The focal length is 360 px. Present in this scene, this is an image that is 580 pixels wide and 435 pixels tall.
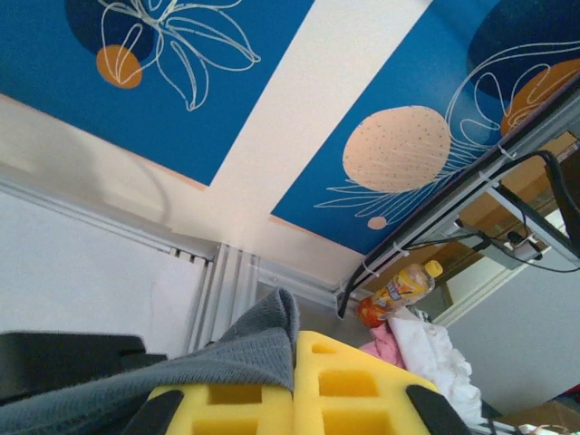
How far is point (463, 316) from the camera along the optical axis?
2101mm

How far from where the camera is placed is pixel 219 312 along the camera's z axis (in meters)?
0.635

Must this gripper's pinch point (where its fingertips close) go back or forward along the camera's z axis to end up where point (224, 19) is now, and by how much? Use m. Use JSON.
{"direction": "forward", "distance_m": 0.356}

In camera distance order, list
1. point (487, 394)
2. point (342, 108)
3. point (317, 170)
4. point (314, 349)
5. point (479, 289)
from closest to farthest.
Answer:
point (314, 349)
point (342, 108)
point (317, 170)
point (479, 289)
point (487, 394)

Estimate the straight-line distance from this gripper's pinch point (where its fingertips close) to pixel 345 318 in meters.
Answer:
0.728

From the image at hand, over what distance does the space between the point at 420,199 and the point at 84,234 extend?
586 millimetres

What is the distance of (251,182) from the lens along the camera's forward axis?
629mm

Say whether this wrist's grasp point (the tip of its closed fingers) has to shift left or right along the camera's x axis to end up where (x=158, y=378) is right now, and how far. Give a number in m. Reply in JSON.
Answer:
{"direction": "left", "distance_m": 0.027}

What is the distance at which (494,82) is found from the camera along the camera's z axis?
0.500 metres

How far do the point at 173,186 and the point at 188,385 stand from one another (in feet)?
1.998

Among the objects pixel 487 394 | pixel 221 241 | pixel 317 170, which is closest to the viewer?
pixel 317 170

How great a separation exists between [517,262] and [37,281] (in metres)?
0.836

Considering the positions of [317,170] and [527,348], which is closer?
[317,170]

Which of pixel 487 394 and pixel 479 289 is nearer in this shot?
pixel 479 289

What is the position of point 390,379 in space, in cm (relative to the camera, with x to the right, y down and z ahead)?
(1.9, 3.1, 6.7)

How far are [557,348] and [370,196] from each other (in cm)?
225.1

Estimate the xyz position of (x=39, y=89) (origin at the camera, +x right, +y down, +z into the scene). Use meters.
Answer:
(-0.370, -0.188, 0.519)

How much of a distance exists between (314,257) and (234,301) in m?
0.200

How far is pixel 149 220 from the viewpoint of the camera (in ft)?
2.286

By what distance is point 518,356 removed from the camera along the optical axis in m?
2.230

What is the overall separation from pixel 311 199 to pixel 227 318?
261 mm

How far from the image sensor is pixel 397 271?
30.14 inches

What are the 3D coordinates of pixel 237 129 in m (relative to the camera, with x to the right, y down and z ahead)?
(-0.082, -0.137, 0.557)

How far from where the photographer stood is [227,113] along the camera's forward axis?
53.9 centimetres

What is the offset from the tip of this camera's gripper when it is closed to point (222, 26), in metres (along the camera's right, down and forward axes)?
(-0.089, -0.280, 0.362)

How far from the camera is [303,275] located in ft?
2.603

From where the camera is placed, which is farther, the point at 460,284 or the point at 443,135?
the point at 460,284
